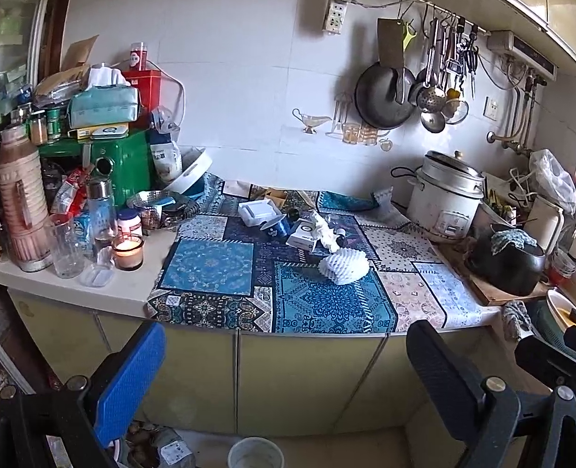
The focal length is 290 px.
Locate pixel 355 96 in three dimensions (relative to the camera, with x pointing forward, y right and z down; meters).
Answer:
(0.831, 0.216, -0.440)

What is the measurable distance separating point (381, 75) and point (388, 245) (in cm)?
52.9

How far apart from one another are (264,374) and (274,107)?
0.788m

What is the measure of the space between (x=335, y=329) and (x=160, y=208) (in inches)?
19.75

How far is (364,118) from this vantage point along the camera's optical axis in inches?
34.56

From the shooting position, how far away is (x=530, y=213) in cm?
81.3

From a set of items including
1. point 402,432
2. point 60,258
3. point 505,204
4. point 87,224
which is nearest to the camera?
point 60,258

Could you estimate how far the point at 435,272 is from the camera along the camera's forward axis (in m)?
0.726

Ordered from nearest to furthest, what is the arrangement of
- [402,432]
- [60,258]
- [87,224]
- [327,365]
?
[60,258] → [87,224] → [327,365] → [402,432]

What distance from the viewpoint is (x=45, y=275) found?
19.08 inches

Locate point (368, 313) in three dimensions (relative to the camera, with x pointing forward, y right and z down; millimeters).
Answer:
(555, 164, 161)

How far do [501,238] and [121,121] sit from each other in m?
1.088

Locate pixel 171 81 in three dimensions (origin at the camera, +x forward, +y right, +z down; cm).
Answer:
(79.7, -37.9, -50.2)

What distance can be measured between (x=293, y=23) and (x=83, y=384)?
0.982m

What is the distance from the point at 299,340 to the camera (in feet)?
1.932

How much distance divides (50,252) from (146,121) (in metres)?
0.475

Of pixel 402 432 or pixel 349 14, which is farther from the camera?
pixel 402 432

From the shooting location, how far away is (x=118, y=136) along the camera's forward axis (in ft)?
2.008

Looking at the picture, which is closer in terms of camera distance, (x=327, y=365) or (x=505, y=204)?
(x=327, y=365)

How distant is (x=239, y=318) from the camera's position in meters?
0.518

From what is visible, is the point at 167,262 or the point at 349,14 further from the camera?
the point at 349,14

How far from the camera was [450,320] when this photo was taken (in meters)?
0.569

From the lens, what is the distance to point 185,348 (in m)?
0.588
